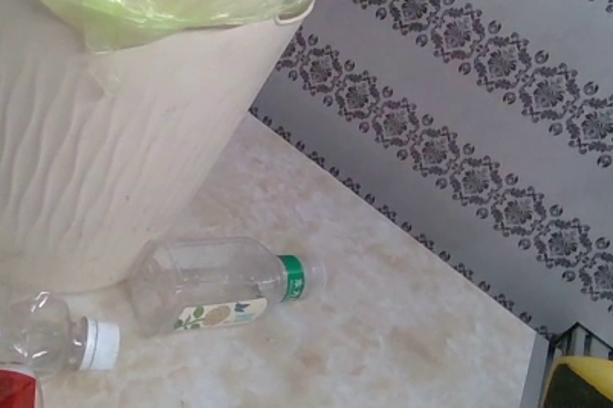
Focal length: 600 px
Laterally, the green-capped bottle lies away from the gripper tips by 1.7 cm left.
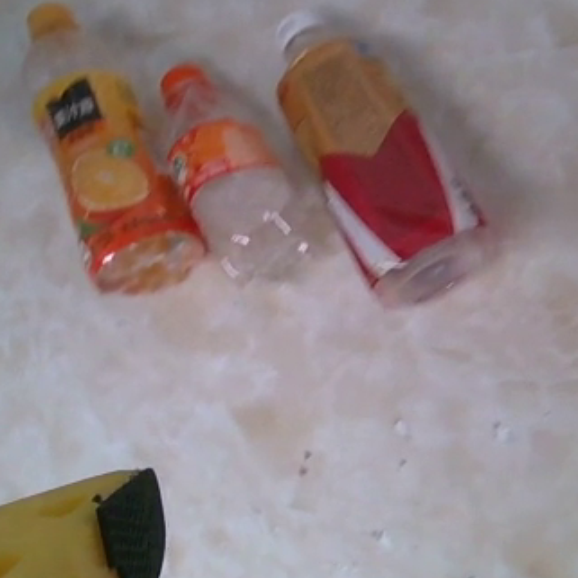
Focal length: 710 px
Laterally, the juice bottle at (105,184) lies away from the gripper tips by 14.9 cm left.
